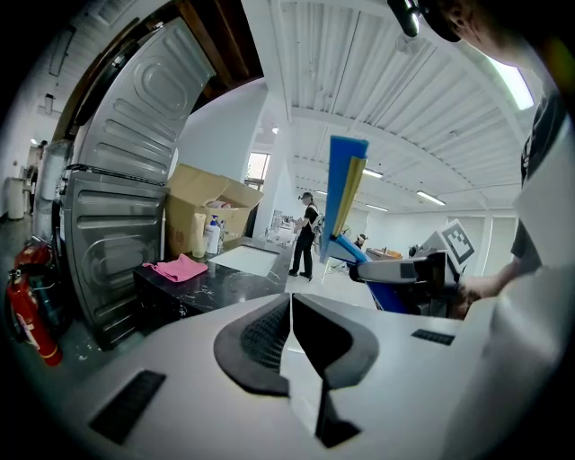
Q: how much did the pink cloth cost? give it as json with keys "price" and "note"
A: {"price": null, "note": "can't tell from the photo"}
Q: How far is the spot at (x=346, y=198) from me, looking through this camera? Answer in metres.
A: 0.09 m
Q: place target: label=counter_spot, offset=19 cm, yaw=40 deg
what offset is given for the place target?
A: the offset given is 19 cm.
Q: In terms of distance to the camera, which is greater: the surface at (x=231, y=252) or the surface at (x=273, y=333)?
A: the surface at (x=231, y=252)
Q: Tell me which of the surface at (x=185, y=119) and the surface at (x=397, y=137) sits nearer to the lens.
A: the surface at (x=185, y=119)
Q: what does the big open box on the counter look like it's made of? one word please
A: cardboard
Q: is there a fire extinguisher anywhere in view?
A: yes, on the left
